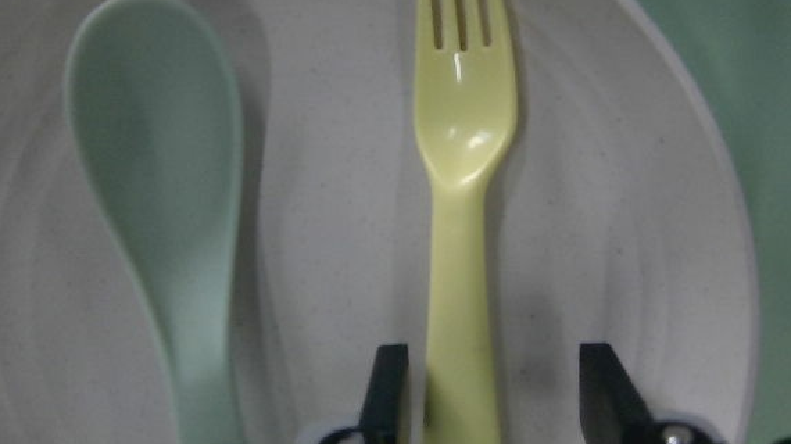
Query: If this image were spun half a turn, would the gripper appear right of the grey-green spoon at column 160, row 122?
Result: No.
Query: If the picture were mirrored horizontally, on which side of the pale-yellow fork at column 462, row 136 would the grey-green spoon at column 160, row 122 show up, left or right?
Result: Right.
